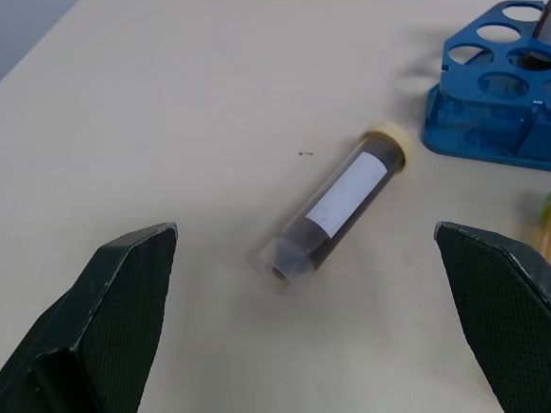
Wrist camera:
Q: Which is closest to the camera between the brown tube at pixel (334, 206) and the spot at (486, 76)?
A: the brown tube at pixel (334, 206)
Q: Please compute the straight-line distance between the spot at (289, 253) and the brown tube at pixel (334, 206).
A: 3.3 centimetres
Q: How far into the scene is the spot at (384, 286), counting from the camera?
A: 19.0 centimetres
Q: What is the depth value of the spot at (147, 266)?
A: 8.2 centimetres
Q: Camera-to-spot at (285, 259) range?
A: 18.8 centimetres
